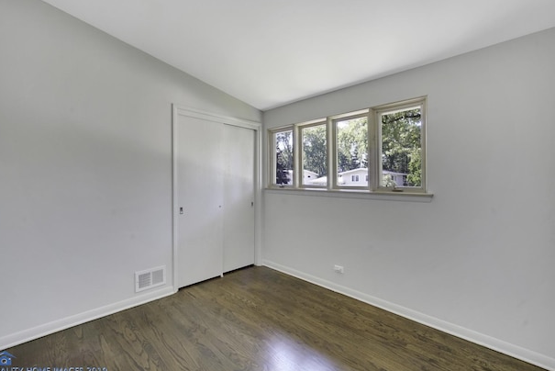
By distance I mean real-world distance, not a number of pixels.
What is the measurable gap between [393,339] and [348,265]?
90cm

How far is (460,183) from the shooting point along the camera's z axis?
7.17ft

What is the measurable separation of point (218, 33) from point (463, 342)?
133 inches

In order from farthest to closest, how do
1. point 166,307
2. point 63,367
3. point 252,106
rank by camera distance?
point 252,106 > point 166,307 > point 63,367

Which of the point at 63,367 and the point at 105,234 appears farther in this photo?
the point at 105,234

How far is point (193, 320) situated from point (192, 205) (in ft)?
4.31

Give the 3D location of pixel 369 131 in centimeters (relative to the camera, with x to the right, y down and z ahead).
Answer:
(100, -58, 280)

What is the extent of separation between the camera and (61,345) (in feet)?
6.71

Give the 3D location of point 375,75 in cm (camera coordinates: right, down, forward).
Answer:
(100, -112, 263)

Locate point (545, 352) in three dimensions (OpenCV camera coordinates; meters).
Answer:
(1.91, 1.19, 1.84)

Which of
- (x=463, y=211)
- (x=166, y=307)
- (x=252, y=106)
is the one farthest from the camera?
(x=252, y=106)

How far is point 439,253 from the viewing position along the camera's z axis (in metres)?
2.30

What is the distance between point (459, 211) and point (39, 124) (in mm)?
3651

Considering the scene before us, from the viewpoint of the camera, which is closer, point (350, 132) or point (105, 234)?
point (105, 234)

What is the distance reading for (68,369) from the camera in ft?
5.83

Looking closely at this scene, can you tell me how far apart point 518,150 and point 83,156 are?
365 centimetres

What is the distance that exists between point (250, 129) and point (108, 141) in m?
1.92

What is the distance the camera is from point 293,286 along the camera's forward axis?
3190 millimetres

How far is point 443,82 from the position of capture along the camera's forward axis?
227 cm

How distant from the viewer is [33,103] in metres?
2.15

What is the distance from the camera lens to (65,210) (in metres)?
2.30

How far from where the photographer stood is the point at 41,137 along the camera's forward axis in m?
2.19

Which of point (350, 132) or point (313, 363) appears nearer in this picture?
point (313, 363)
